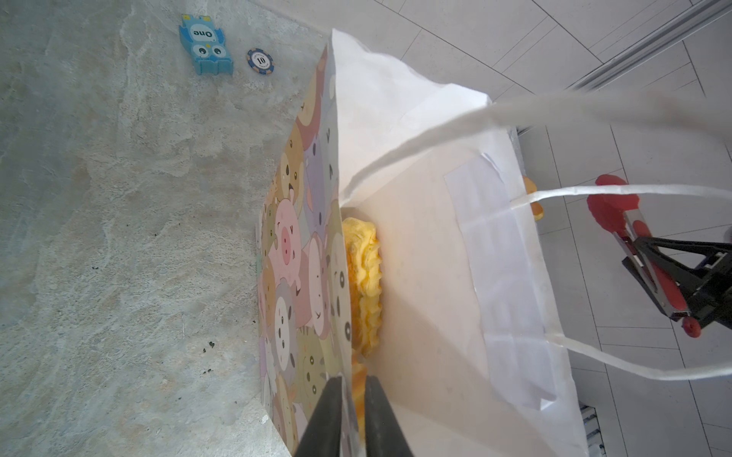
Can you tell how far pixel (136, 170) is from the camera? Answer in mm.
286

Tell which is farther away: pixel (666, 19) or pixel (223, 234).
pixel (666, 19)

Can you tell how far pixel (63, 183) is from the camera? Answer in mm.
256

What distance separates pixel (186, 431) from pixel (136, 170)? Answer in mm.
265

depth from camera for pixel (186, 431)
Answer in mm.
260

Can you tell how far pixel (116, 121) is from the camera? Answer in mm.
287

